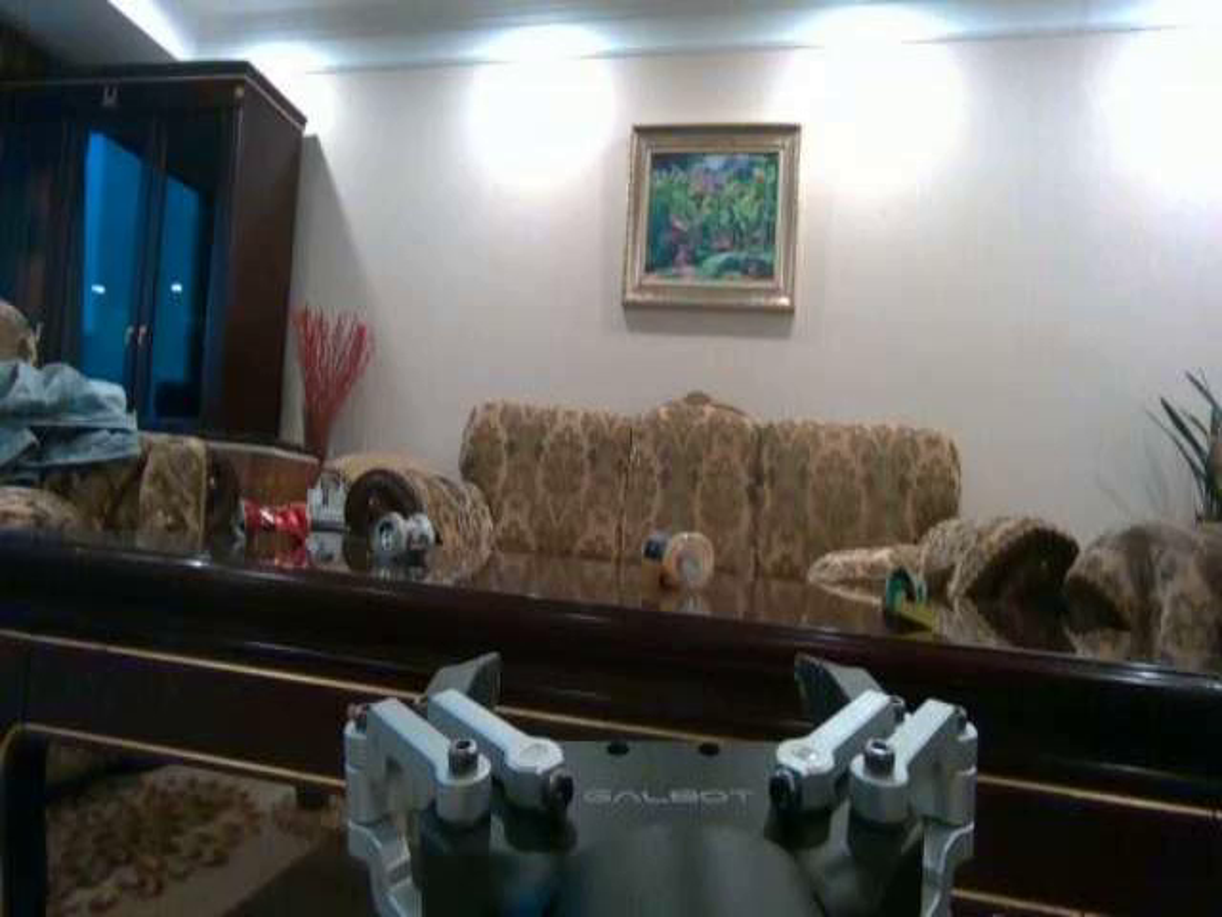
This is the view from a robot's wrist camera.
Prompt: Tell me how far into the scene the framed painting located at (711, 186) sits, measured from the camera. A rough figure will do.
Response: 281 cm

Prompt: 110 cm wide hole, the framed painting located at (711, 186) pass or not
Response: Yes

